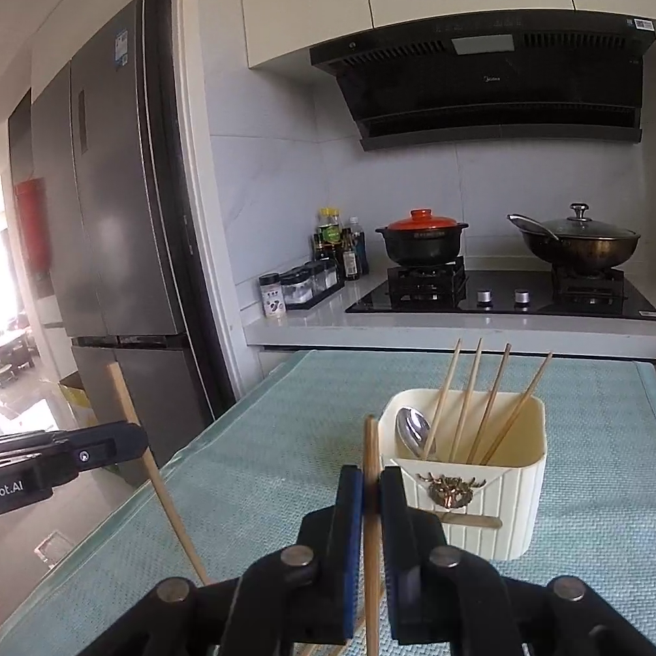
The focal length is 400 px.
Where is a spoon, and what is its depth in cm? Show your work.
Pixel: (412, 426)
Opposite edges: (398, 411), (425, 443)
Apparent size = √((425 - 398)² + (443 - 411)²) = 42 px
Actual size ≈ 4.6 cm
Depth = focal length × actual size / apparent size = 400 × 4.6 / 42 = 43.8 cm
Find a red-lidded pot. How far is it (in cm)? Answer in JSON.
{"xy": [420, 241], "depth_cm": 98.7}
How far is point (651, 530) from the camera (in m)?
0.332
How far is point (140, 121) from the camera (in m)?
0.774
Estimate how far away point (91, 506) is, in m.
1.754
